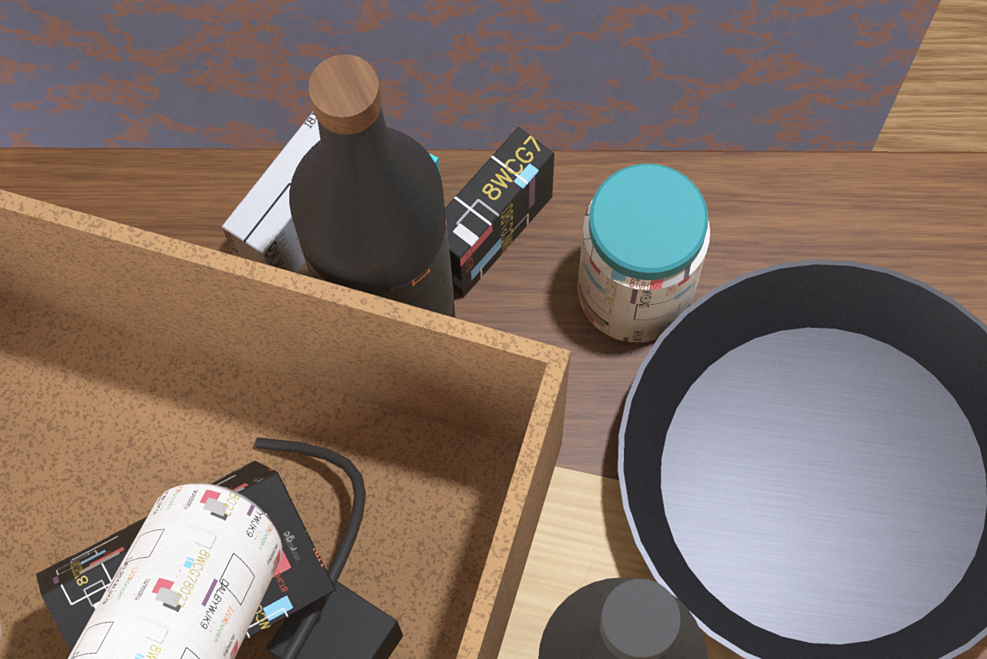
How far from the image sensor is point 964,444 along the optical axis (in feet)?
3.20

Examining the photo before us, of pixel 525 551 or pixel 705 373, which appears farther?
pixel 705 373

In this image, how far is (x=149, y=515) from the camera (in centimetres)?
79.8

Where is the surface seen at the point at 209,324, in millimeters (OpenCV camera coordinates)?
(-157, -3, 935)

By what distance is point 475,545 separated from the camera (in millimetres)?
960

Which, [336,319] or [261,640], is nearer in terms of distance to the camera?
[336,319]

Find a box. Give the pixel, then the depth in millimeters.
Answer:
(496,207), 963 millimeters

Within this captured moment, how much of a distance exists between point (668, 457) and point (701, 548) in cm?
5.5

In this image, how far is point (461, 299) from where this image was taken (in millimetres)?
1013

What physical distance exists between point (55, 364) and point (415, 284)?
0.857ft

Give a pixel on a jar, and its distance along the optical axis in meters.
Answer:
(641, 251), 0.899 meters

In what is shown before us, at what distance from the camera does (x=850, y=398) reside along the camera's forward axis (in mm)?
985

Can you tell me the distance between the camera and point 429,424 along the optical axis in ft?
3.23

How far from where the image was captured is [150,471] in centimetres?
97.7

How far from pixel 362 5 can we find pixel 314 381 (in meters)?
0.57

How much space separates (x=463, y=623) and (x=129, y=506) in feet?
0.67

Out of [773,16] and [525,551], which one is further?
[773,16]

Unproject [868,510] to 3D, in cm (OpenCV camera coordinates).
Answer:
(21.3, 10.3, 96.3)

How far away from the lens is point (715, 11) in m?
1.47
